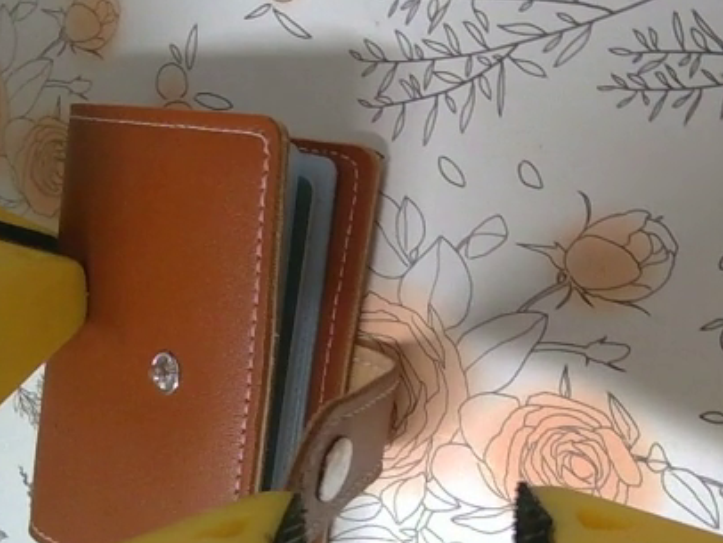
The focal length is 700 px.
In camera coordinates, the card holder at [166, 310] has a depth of 14.1 centimetres.
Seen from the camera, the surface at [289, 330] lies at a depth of 13.6 centimetres.
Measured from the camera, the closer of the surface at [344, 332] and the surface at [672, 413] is the surface at [672, 413].
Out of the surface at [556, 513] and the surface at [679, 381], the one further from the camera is the surface at [679, 381].
